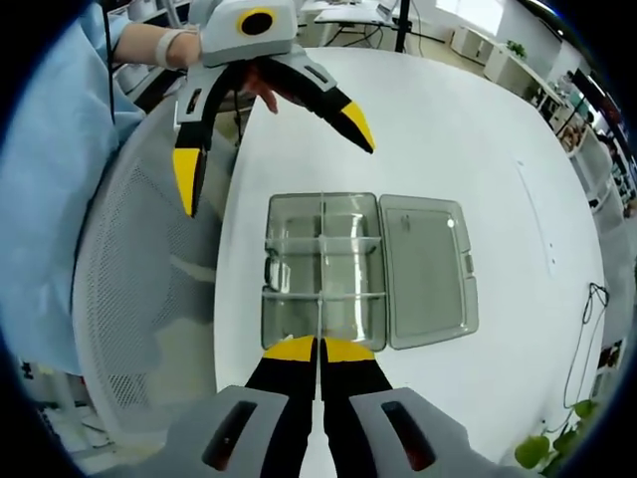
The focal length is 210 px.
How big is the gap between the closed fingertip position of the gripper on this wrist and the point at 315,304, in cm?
10.2

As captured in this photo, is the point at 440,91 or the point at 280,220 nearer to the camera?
the point at 280,220

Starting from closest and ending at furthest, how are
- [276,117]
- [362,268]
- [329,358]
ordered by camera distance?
[329,358], [362,268], [276,117]

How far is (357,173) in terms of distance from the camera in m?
0.279

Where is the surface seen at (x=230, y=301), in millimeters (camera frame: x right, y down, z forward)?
(-107, 70, 232)

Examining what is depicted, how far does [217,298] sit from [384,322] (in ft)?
0.640

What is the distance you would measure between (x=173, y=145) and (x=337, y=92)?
225 millimetres

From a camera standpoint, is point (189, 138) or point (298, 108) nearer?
point (189, 138)

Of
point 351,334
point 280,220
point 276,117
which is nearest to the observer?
point 351,334

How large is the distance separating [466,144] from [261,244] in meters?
0.402

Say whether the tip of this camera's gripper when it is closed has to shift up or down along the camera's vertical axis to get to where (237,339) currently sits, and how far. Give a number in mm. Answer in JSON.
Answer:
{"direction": "down", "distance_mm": 51}

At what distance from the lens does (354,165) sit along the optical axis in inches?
11.18

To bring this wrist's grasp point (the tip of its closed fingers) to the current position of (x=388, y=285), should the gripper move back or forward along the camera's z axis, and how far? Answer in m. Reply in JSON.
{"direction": "forward", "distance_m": 0.066}

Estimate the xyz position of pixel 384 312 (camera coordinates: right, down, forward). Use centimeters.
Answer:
(6.3, 6.6, 18.8)

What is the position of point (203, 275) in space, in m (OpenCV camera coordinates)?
(-0.175, 0.048, 0.283)

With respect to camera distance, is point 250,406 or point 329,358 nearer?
point 250,406

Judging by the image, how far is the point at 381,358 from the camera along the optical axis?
20.5cm

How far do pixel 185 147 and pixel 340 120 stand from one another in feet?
0.413

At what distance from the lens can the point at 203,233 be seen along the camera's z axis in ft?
0.934

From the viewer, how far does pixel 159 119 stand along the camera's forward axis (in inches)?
7.05

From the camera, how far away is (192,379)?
0.190m

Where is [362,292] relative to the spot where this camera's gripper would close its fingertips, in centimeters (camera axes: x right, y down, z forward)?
(4.5, -0.8, 10.2)

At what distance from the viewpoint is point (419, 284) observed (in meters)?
0.203

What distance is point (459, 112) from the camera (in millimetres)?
332

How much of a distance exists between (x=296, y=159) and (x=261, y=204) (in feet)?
0.283

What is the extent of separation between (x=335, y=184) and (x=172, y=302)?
28.0cm

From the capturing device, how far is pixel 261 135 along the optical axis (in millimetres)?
316
